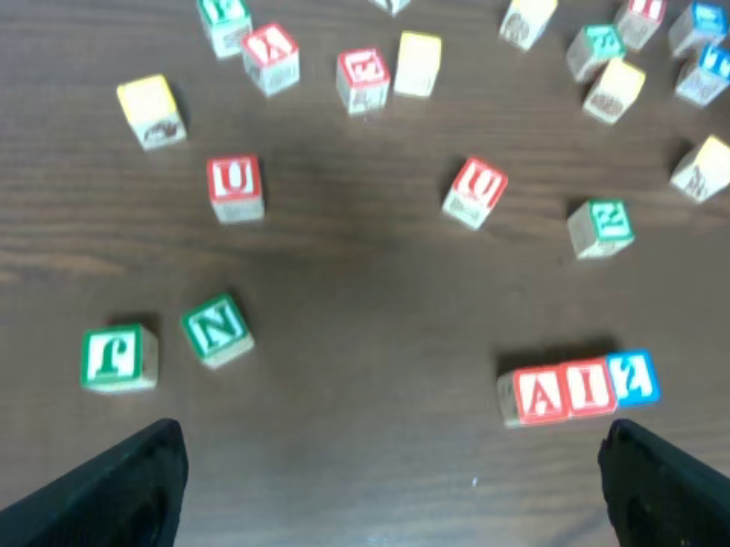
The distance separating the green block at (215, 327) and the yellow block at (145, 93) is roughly 163 mm.
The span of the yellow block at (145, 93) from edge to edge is 30 mm.
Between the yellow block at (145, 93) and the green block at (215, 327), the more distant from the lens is the yellow block.
